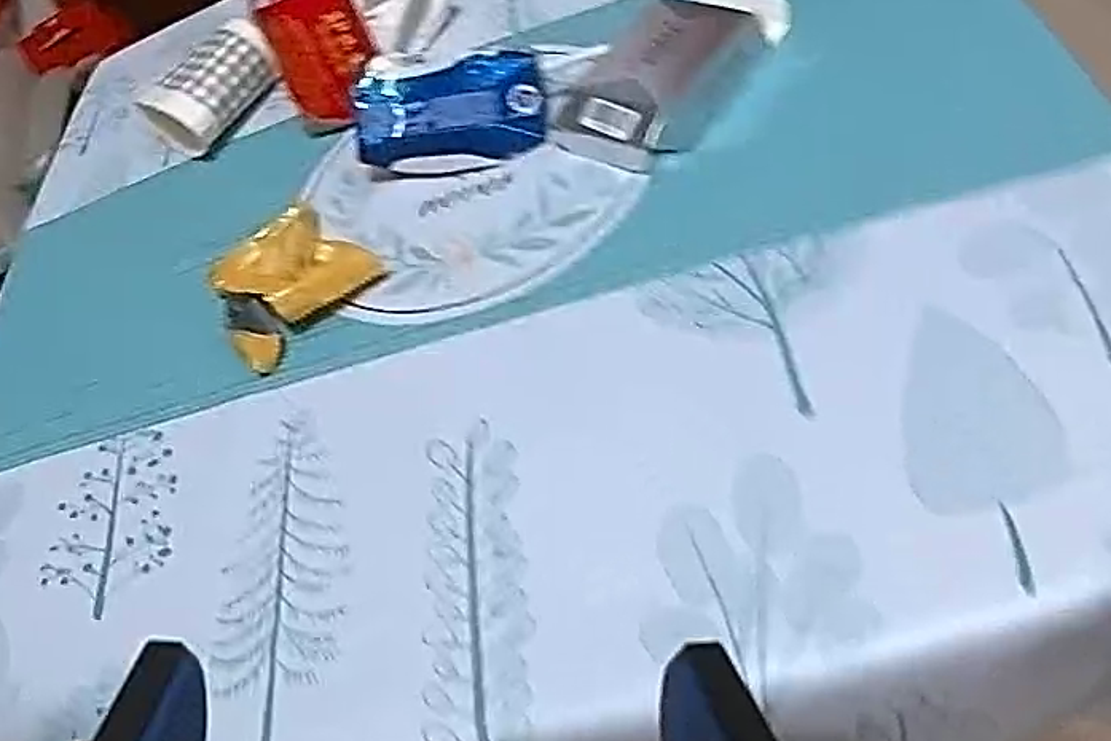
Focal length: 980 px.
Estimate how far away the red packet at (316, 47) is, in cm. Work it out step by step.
Real span: about 5.7 cm
Edge pixels: (277, 66), (367, 25)
Span in the image = sqrt((367 - 277)^2 + (66 - 25)^2) = 99 px
Depth = focal length * real span / span in the image = 980 * 5.7 / 99 = 56.4 cm
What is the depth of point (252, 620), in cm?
38.1
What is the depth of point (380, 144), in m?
0.488
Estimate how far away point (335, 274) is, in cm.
45.5
